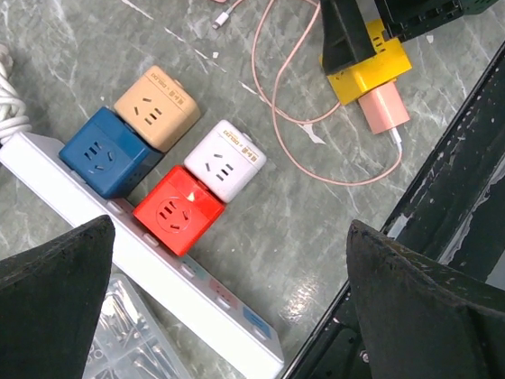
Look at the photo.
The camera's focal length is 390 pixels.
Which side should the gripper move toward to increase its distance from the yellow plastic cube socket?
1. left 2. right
1. left
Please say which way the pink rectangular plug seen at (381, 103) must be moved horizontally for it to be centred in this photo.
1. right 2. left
2. left
